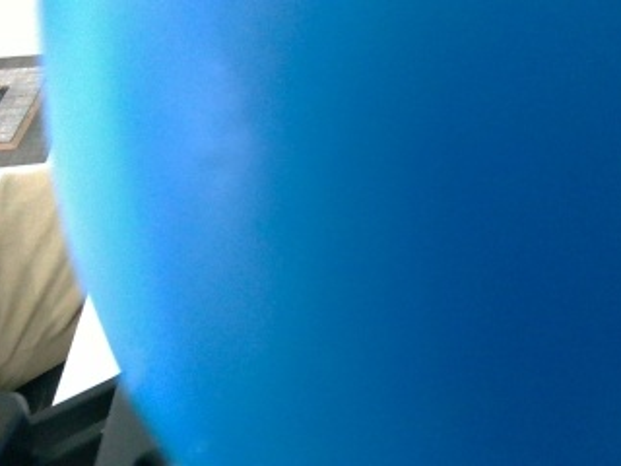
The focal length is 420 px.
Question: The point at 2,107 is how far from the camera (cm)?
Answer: 135.2 centimeters

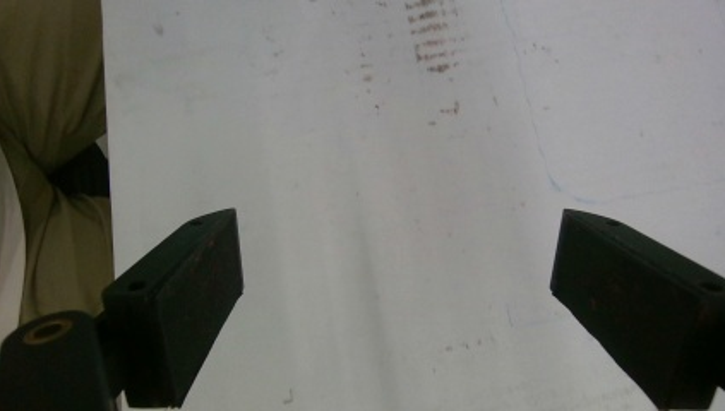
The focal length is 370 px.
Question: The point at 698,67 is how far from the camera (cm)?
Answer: 29.1 centimeters

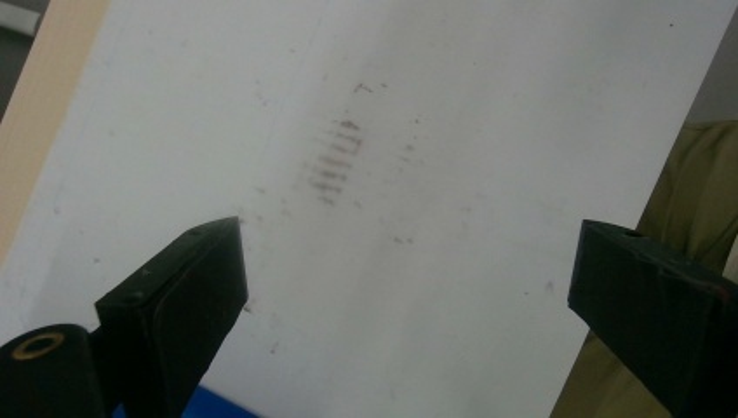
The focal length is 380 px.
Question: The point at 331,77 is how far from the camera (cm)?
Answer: 32.3 centimeters

